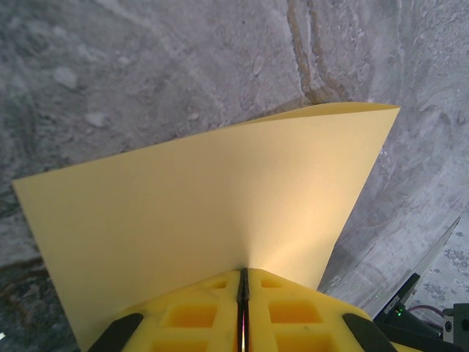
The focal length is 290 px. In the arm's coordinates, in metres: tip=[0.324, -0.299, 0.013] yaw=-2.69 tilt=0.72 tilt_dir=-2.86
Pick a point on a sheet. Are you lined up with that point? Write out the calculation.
Sheet: pixel (212, 198)
Where the gripper would land if lowered straight down: (238, 281)
Offset right in the image ~ -0.009 m
Offset up in the image ~ 0.040 m
Image right, in the arm's axes = (cos(yaw), sin(yaw)) = (cos(-2.69), sin(-2.69)) = (-0.900, -0.436)
Image up, in the arm's axes = (-sin(yaw), cos(yaw)) = (0.436, -0.900)
Move = offset right * image right + offset up * image up = -0.009 * (-0.900, -0.436) + 0.040 * (0.436, -0.900) = (0.026, -0.032) m
Target = tip + move = (0.324, -0.299) + (0.026, -0.032) = (0.350, -0.331) m
Length of the move = sqrt(0.026**2 + (-0.032)**2) = 0.041 m
Lined up (within 0.02 m)? 0.041 >= 0.02, so no
